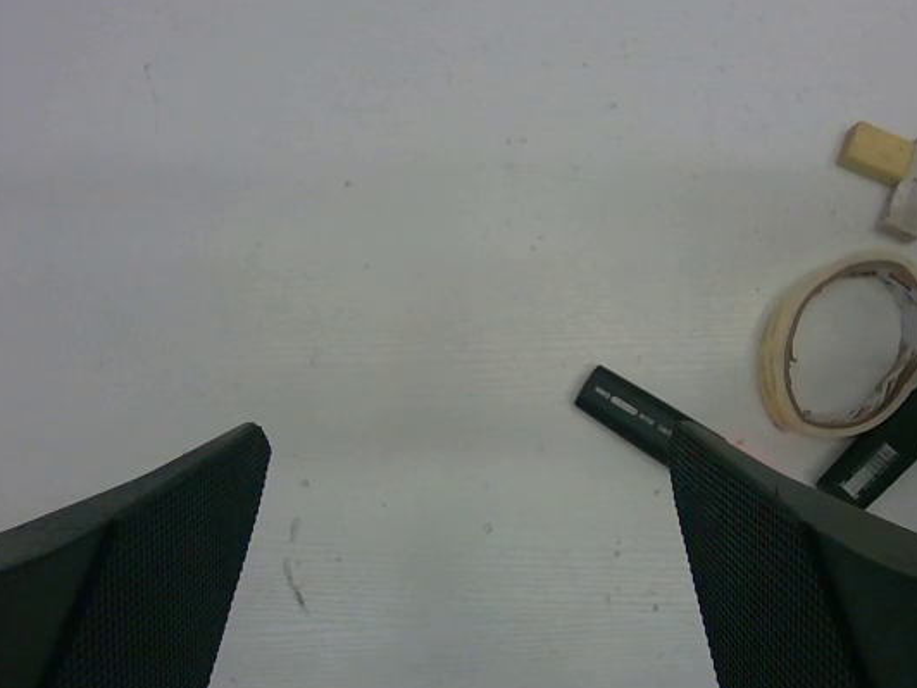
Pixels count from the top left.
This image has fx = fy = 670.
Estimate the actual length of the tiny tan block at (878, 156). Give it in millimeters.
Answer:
36 mm
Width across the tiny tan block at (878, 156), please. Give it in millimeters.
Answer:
25 mm
